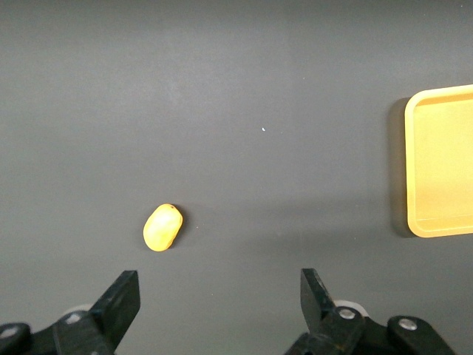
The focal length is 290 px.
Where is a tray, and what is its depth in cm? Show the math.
Location: (439, 114)
Opposite edges: (439, 89), (439, 236)
Span in pixels = 236 - 89 = 147 px
Actual span ≈ 26.3 cm
Depth = focal length · actual span / span in pixels = 290 · 26.3 / 147 = 51.9 cm
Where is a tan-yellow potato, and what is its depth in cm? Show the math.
Location: (163, 225)
Opposite edges: (150, 248), (173, 206)
Span in pixels = √((173 - 150)² + (248 - 206)²) = 48 px
Actual span ≈ 8.5 cm
Depth = focal length · actual span / span in pixels = 290 · 8.5 / 48 = 51.4 cm
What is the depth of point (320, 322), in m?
0.11
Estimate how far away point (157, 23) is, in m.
0.50
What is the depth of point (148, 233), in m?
0.51
